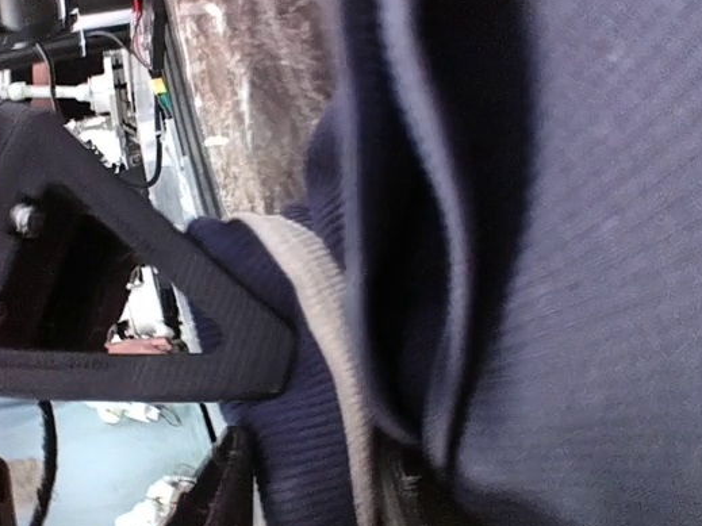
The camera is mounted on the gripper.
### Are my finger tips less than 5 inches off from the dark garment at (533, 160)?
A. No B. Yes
B

